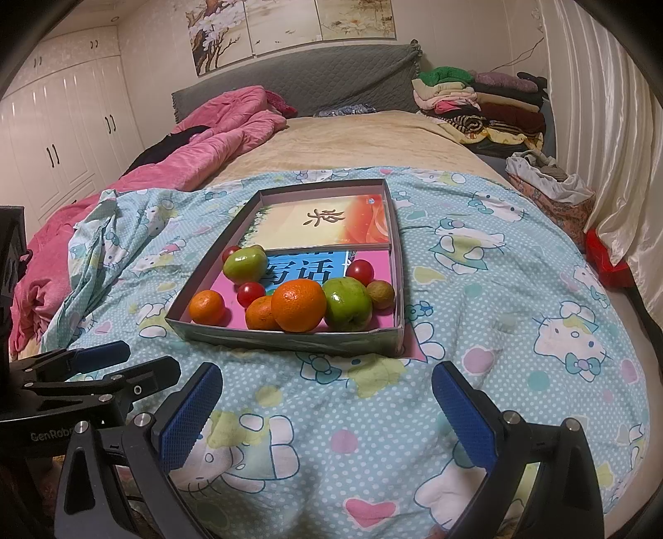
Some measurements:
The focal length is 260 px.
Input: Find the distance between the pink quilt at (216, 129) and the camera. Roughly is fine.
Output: 115 centimeters
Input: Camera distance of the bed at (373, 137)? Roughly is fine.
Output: 76 centimeters
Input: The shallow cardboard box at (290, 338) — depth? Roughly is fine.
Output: 19 centimeters
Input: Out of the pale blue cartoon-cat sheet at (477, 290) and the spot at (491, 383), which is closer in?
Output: The spot at (491, 383)
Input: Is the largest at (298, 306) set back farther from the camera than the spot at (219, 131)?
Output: No
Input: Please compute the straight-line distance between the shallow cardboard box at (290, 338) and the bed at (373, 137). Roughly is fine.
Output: 83 centimeters
